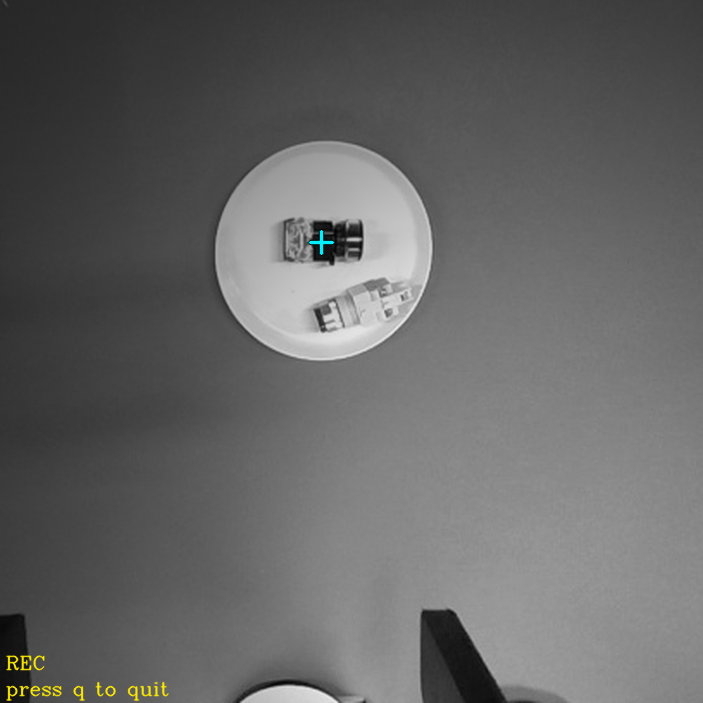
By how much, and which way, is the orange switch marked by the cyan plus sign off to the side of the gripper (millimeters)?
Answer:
right by 58 mm
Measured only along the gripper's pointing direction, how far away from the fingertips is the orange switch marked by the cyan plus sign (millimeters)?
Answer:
395 mm
